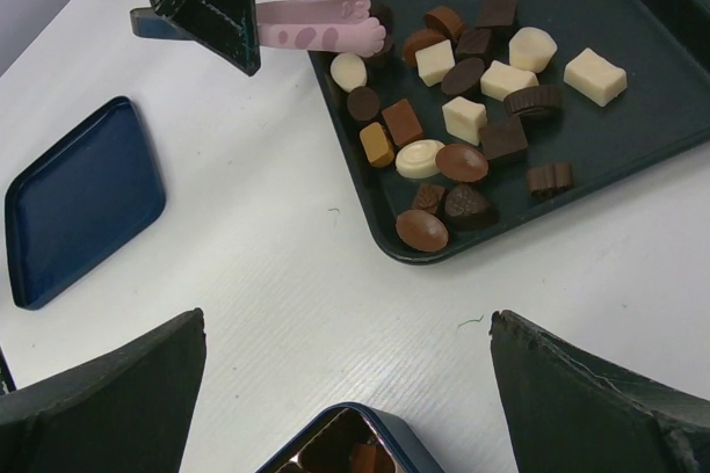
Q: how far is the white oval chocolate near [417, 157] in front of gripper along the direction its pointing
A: About 19.6 cm
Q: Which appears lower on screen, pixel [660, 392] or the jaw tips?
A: Pixel [660, 392]
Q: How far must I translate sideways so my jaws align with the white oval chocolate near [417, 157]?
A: Right 4.7 cm
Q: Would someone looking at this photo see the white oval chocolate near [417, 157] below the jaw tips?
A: No
